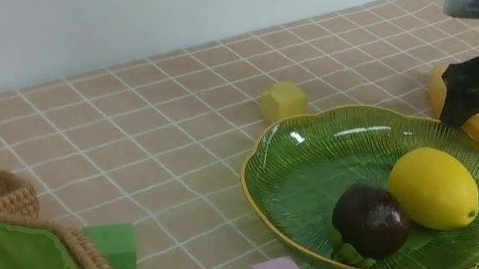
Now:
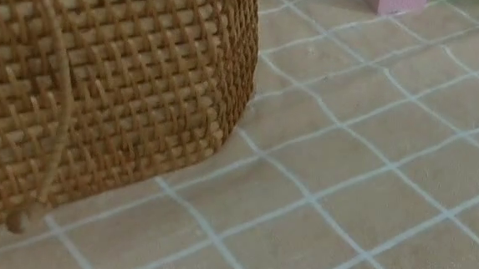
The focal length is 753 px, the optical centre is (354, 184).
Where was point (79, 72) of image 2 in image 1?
out of view
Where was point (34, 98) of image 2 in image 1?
out of view
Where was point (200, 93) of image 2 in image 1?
out of view
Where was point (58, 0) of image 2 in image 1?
out of view
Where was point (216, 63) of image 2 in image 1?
out of view
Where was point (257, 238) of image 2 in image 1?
out of view
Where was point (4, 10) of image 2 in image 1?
out of view
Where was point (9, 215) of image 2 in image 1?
out of view
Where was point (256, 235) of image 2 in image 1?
out of view
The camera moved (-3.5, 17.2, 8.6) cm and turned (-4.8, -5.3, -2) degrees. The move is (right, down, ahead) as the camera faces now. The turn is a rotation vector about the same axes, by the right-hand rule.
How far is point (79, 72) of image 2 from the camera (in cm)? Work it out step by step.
Match in image 1: out of view, so can't triangulate
Depth by eye ≈ 28.6 cm
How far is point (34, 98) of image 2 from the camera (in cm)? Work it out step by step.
Match in image 1: out of view, so can't triangulate
Depth by eye ≈ 28.1 cm
